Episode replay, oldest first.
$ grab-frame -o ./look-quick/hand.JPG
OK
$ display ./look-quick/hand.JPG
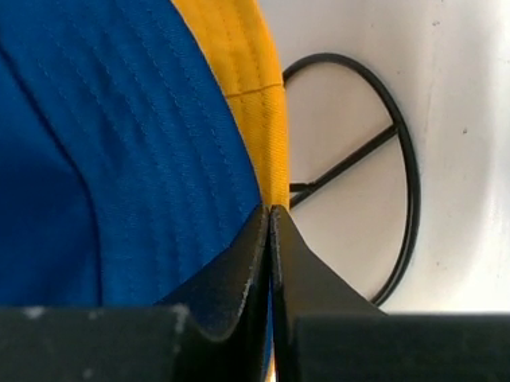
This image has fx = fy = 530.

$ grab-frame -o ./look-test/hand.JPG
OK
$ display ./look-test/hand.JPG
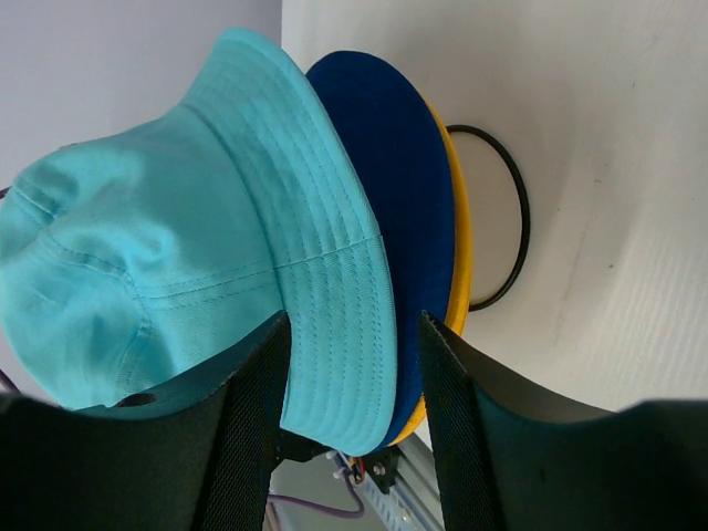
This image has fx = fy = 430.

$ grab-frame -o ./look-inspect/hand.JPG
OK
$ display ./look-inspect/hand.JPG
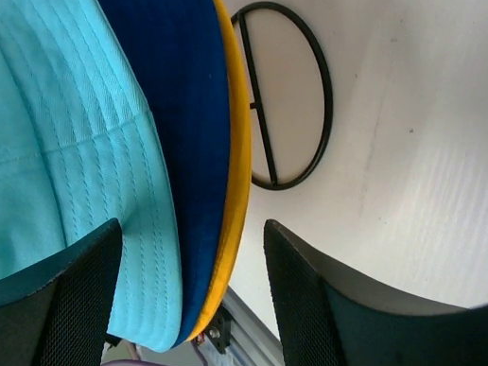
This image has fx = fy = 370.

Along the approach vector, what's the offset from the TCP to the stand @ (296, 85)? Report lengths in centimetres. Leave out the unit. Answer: 13.4
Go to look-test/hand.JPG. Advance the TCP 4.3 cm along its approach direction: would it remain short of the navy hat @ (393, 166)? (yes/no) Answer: Yes.
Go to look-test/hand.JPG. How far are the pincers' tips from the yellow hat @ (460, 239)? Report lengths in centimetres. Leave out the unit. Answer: 6.6
